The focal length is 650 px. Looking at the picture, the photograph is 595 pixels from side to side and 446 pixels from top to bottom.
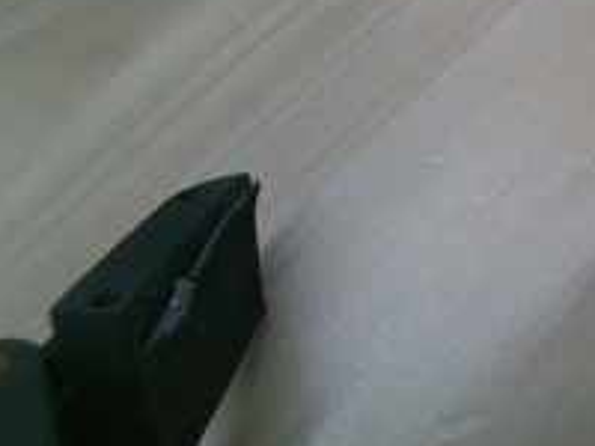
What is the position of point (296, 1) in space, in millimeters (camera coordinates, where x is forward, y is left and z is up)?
(133, 0, 46)

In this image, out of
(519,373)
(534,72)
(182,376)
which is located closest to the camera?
(182,376)

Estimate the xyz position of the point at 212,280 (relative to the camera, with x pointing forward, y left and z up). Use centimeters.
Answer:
(7.9, 0.9, -0.7)

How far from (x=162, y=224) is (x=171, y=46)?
0.06 meters

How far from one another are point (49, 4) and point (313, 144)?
6.7cm

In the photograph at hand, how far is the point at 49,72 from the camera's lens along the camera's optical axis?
13.5 cm

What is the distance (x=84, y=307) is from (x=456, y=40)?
0.288 ft

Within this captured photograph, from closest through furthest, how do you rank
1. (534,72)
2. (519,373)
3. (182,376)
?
(182,376) → (519,373) → (534,72)

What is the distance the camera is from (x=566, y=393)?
0.09 m

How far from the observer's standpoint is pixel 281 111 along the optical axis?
4.83 inches

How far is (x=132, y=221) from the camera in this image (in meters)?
0.12

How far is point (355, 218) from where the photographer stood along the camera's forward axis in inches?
4.38

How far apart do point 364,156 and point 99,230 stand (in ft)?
0.15

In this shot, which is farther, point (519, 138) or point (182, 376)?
point (519, 138)

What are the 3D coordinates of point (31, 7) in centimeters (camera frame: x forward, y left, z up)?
(14.3, 5.4, 4.5)

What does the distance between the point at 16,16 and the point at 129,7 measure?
0.90 inches

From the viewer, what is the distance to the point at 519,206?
10.6 cm

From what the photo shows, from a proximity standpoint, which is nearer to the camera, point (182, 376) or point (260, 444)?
point (182, 376)

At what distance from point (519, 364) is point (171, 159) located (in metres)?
0.07

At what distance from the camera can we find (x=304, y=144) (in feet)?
0.39

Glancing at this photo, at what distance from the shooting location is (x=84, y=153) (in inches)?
4.95

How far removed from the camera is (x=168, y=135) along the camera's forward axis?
12.4 cm
